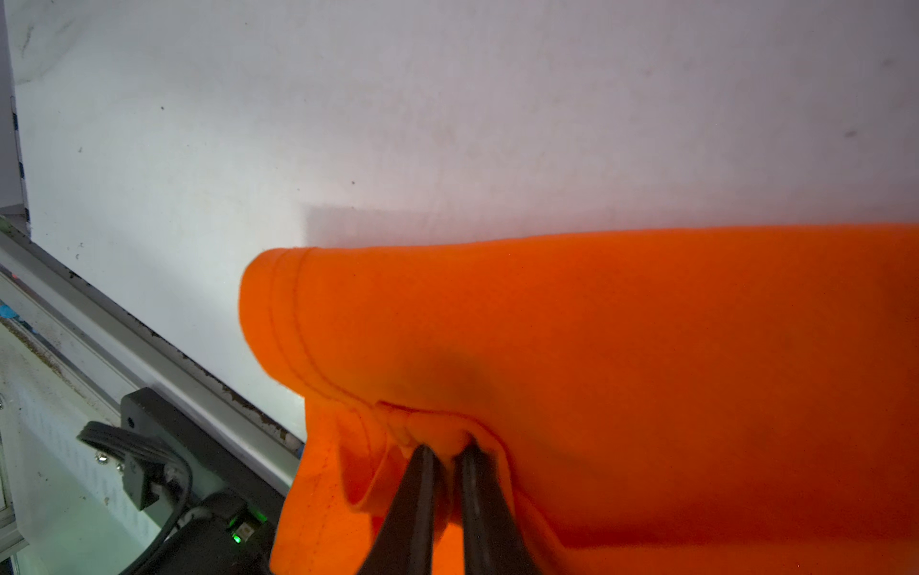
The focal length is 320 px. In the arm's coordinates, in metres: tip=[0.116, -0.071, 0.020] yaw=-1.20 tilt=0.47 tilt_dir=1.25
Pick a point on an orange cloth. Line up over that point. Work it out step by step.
Orange cloth: pixel (681, 378)
Spot straight below the gripper: (452, 466)
Error right in the image ≈ 0.052 m
Error up in the image ≈ 0.037 m
Image right, in the arm's axes = (cos(yaw), sin(yaw)) = (cos(-1.20), sin(-1.20)) = (0.362, -0.932)
Image up, in the arm's axes = (-sin(yaw), cos(yaw)) = (0.932, 0.362)
Move = error right × image right + error up × image up = 0.052 × (0.362, -0.932) + 0.037 × (0.932, 0.362) = (0.053, -0.035) m
Target = tip + move = (0.116, -0.071) + (0.053, -0.035) = (0.169, -0.106) m
Length of the move = √(0.053² + (-0.035)²) = 0.064 m
Lined up to begin with (within 0.02 m)? 0.064 ≥ 0.02, so no
